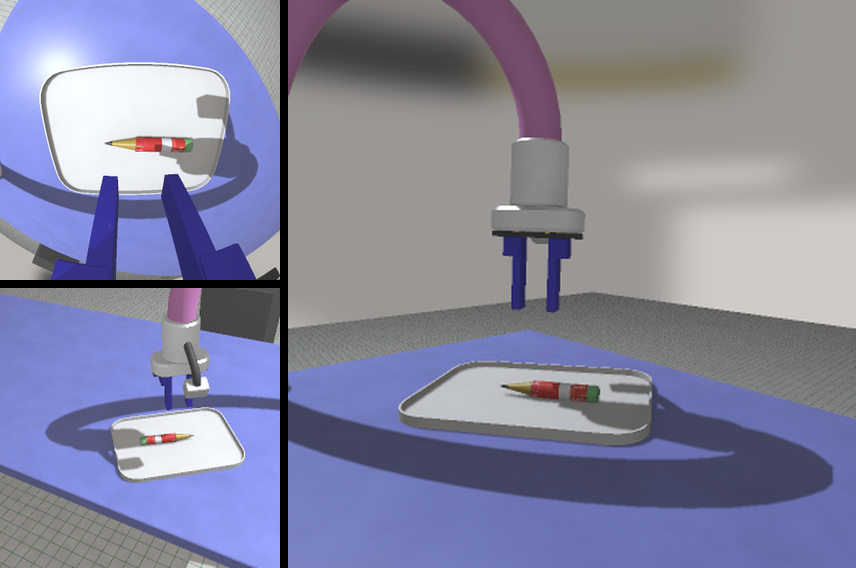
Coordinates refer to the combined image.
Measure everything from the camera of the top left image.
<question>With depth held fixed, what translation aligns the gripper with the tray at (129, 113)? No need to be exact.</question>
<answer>1 cm left, 3 cm up</answer>
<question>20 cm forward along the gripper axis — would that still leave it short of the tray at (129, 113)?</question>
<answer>no</answer>
